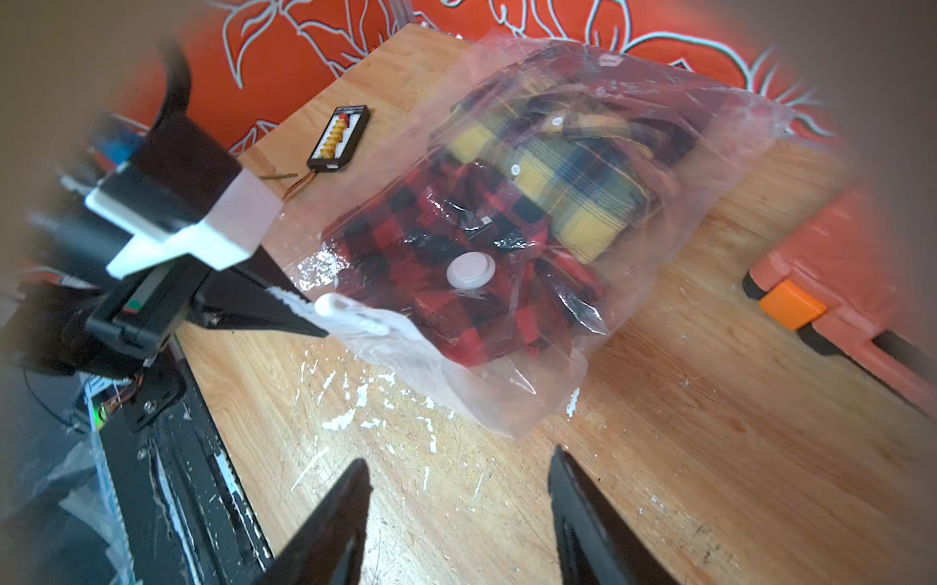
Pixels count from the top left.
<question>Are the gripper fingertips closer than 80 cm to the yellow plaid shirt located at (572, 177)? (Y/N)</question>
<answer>Y</answer>
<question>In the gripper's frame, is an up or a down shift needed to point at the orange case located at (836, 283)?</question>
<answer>Move the gripper down.</answer>
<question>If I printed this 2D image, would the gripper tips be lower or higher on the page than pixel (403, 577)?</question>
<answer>The gripper tips are higher in the 2D image.</answer>
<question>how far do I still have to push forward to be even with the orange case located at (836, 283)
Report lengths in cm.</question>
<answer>Roughly 18.0 cm ahead of the tips.</answer>
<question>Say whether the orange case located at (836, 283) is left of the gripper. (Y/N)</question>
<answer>N</answer>
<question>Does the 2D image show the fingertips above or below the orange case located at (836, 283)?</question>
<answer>The fingertips appear below the orange case located at (836, 283) in the 2D image.</answer>
